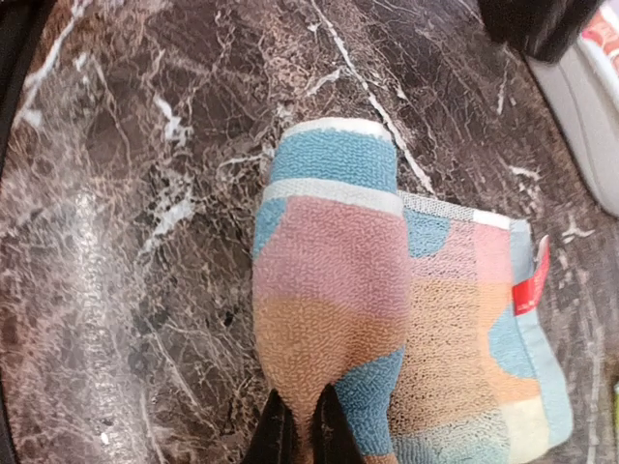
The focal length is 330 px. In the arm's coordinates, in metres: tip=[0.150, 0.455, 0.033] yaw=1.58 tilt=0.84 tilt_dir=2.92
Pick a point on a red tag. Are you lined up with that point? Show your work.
Red tag: at (527, 292)
Spot straight below the gripper: (301, 400)
Error right in the picture ~ 0.120 m
Error up in the picture ~ 0.037 m
Picture right, in the arm's axes = (cos(yaw), sin(yaw)) = (cos(1.58), sin(1.58)) = (-0.009, 1.000)
Picture up, in the arm's axes = (-sin(yaw), cos(yaw)) = (-1.000, -0.009)
Move = error right * picture right + error up * picture up = 0.120 * (-0.009, 1.000) + 0.037 * (-1.000, -0.009) = (-0.038, 0.120) m
Goal = tip + move = (0.150, 0.455) + (-0.038, 0.120) = (0.112, 0.575) m
Distance to move = sqrt((-0.038)**2 + 0.120**2) = 0.126 m
Lined up (within 0.02 m)? 0.126 >= 0.02, so no
